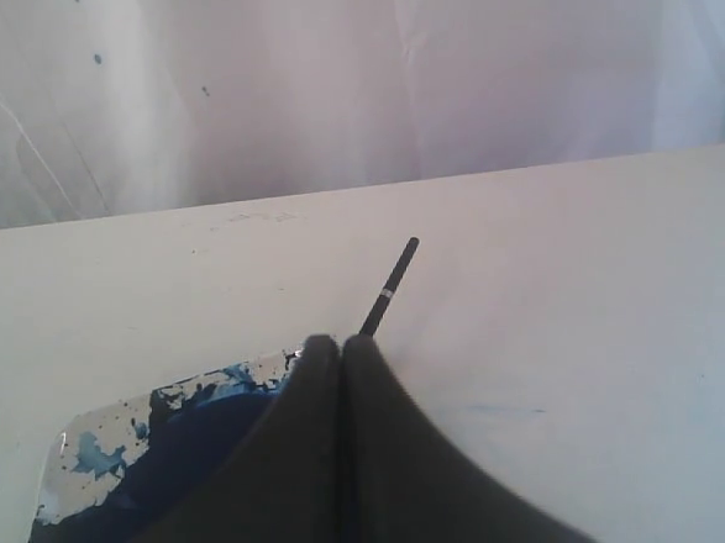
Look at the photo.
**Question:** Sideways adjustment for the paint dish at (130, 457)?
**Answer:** Left by 5.5 in.

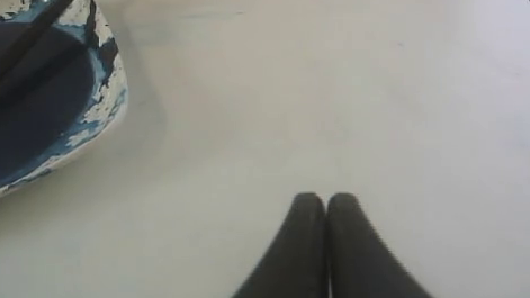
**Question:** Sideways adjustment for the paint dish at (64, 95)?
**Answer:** Left by 6.6 in.

